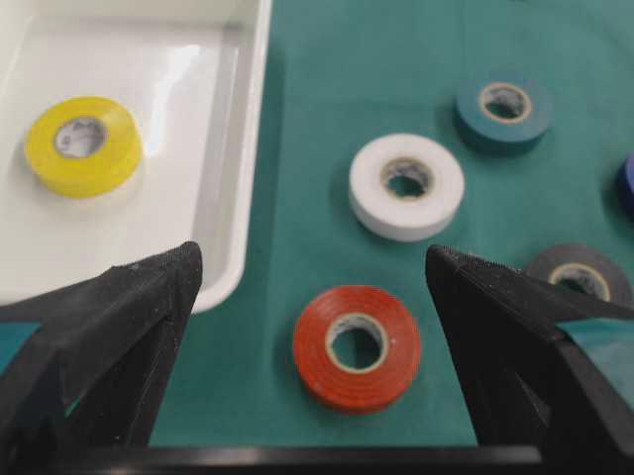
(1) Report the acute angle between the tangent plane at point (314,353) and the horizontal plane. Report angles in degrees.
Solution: 3 deg
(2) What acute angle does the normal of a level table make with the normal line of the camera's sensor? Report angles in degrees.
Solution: 29 deg
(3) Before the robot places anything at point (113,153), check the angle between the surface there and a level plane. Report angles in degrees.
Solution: 8 deg
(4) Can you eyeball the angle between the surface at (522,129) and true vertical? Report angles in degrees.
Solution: 88 deg
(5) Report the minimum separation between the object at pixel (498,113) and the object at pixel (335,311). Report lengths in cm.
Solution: 14 centimeters
